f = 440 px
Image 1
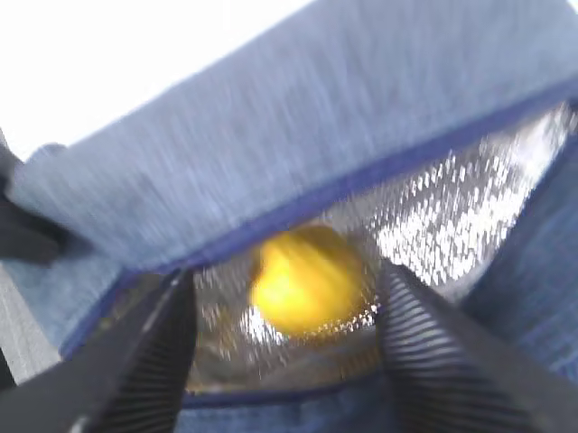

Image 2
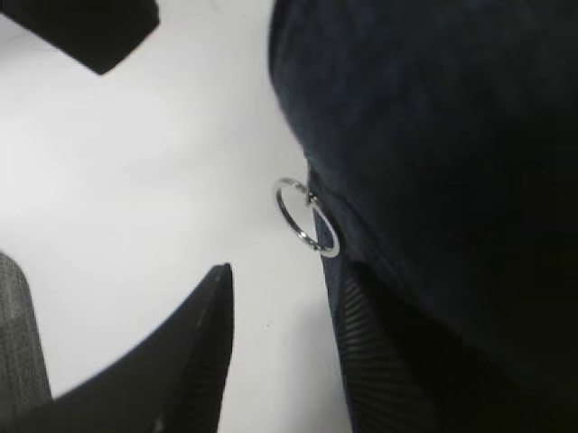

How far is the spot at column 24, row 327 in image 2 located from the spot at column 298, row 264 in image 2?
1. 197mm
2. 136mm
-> 2. 136mm
